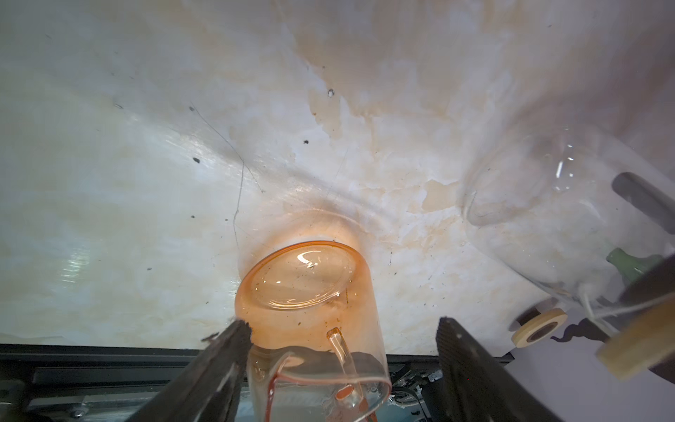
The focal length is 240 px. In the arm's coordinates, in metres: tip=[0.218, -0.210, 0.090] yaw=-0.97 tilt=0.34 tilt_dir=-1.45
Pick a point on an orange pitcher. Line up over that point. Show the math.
Orange pitcher: at (310, 292)
Going straight down, the gripper lands at: (301, 210)
Error right in the picture ≈ -0.001 m
Error up in the picture ≈ -0.069 m
Picture right, in the arm's axes = (cos(yaw), sin(yaw)) = (cos(-0.97), sin(-0.97)) = (0.565, -0.825)
Picture up, in the arm's axes = (-sin(yaw), cos(yaw)) = (0.825, 0.565)
Move = error right × picture right + error up × picture up = -0.001 × (0.565, -0.825) + (-0.069) × (0.825, 0.565) = (-0.057, -0.038) m
Target = tip + move = (0.218, -0.210) + (-0.057, -0.038) = (0.161, -0.248) m
Length of the move = √((-0.057)² + (-0.038)²) = 0.069 m
Lined up before moving (within 0.02 m)? 0.069 ≥ 0.02, so no
